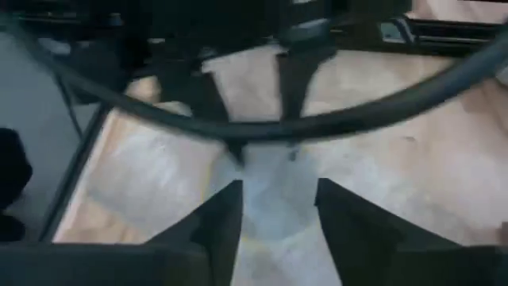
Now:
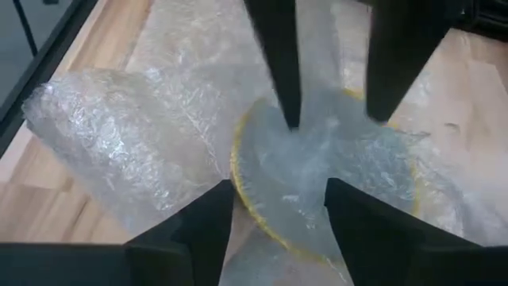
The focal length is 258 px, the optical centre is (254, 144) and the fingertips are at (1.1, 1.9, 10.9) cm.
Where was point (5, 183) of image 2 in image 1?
[70, 227]
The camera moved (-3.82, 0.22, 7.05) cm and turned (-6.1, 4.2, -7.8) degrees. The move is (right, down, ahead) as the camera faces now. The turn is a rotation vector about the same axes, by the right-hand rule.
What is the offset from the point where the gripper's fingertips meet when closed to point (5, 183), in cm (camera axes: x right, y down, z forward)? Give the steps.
Same point in image 1: (70, 227)
Lens distortion: small
Corrected for the turn = (70, 227) rotated by (6.1, -4.2, 7.8) degrees = (37, 174)
Parallax in x = 37 - 5 = 32 px
Pixels from centre = 37 - 254 = -217 px
Depth = (focal length * move right - pixels from centre * move ahead) / parallax = (258 * (-3.82) - (-217) * 7.05) / 32 = (-985.56 - (-1529.85)) / 32 = 544.29 / 32 = 17.0 cm
Right of the camera ≈ -16.7 cm
Down from the camera ≈ 2.6 cm
Offset = (right, down, depth) - fingertips = (-16.7, 2.6, 17.0) - (1.1, 1.9, 10.9) = (-17.8, 0.7, 6.1) cm
Would closing now pinch that exact spot? no
